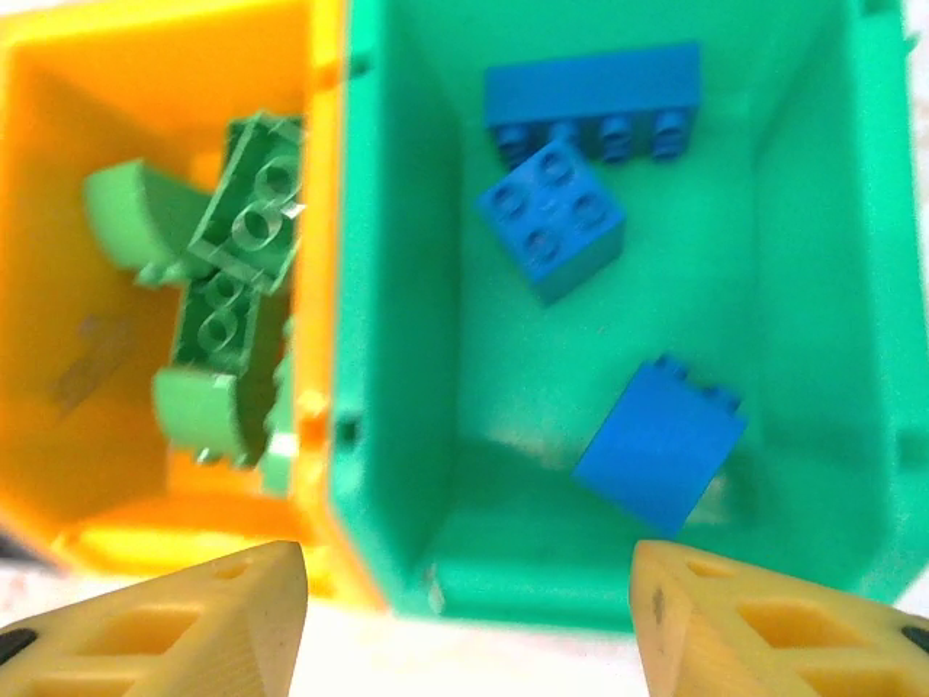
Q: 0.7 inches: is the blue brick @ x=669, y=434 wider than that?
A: yes
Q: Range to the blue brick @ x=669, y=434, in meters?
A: 0.155
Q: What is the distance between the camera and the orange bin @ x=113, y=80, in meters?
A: 0.186
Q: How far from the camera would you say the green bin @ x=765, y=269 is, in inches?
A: 6.7
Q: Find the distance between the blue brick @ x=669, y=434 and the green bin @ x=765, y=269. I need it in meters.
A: 0.061
